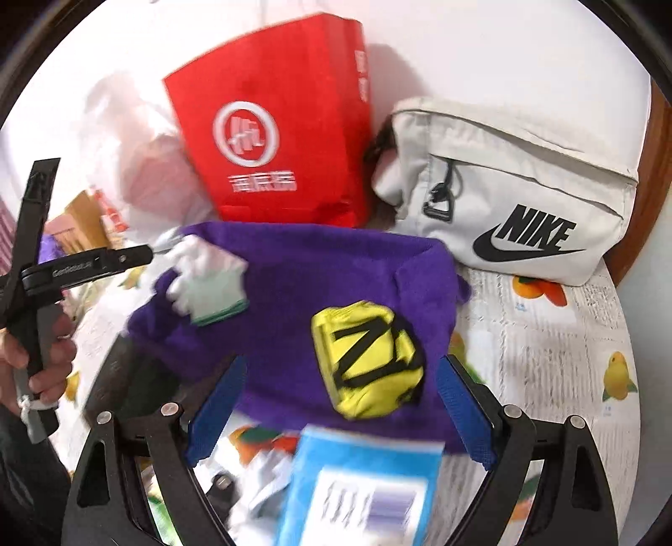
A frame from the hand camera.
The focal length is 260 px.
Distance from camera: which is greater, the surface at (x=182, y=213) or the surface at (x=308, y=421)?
Looks like the surface at (x=182, y=213).

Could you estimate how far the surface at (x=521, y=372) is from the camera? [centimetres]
Roughly 19.5 cm from the viewpoint.

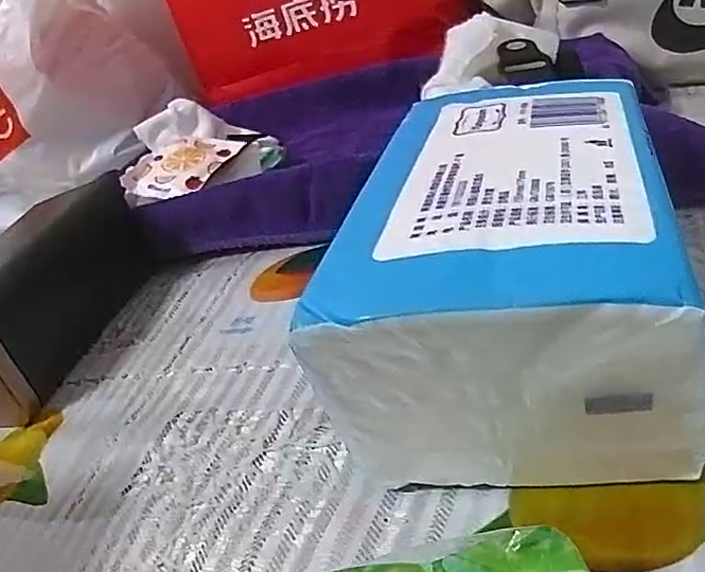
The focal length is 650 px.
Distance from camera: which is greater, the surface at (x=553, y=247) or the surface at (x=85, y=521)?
Looks like the surface at (x=85, y=521).

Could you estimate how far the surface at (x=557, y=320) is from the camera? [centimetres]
Roughly 12.3 cm from the viewpoint.

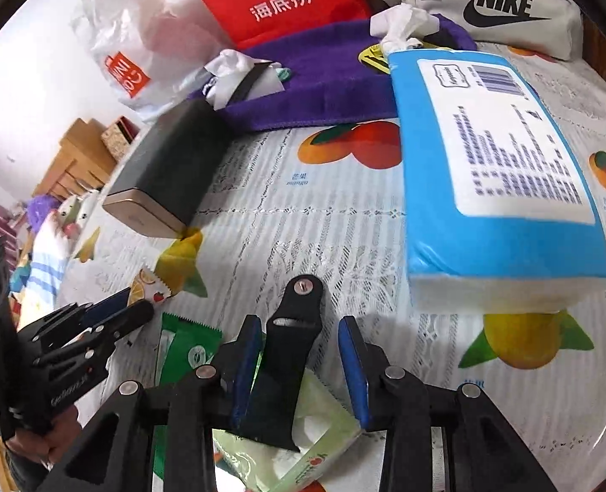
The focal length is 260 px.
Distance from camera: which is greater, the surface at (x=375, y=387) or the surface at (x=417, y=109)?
Looks like the surface at (x=417, y=109).

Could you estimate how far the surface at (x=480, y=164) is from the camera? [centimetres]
Roughly 7.5 cm from the viewpoint.

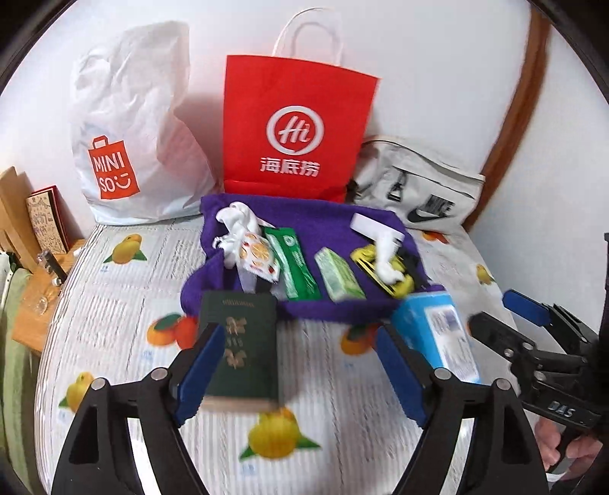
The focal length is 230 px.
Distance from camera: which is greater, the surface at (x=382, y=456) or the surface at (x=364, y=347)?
Looks like the surface at (x=364, y=347).

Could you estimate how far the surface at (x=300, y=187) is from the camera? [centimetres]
Roughly 39.9 cm from the viewpoint.

